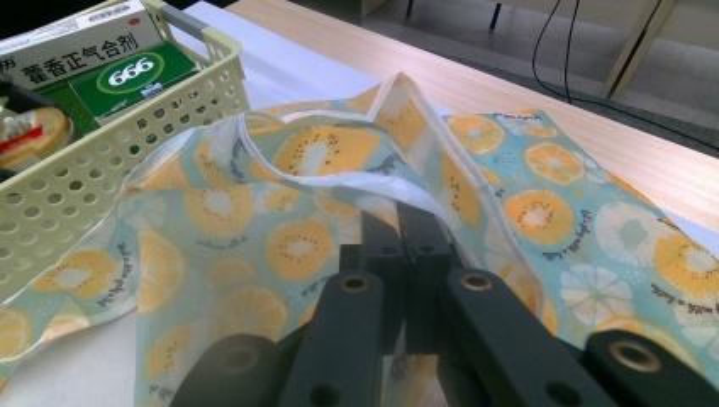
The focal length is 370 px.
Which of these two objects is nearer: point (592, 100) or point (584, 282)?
point (584, 282)

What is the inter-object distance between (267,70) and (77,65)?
17.9cm

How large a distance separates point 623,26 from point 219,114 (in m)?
1.355

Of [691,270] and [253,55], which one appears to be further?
[253,55]

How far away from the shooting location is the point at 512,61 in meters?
1.468

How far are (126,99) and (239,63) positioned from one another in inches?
3.54

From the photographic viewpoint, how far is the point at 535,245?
0.811 ft

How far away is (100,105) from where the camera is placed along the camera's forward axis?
10.81 inches

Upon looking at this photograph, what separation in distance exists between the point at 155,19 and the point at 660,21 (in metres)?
1.350

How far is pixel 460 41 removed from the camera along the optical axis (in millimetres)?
1590

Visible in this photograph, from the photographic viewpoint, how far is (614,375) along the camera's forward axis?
5.2 cm

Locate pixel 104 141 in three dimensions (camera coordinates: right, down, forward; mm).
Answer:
(-179, -43, 257)

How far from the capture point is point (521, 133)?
0.323 metres

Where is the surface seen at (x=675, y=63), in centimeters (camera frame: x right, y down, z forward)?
(116.9, -51.5, 135.0)

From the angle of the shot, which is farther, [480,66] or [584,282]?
[480,66]

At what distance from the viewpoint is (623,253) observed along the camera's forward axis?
0.774 ft

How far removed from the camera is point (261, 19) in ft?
1.773
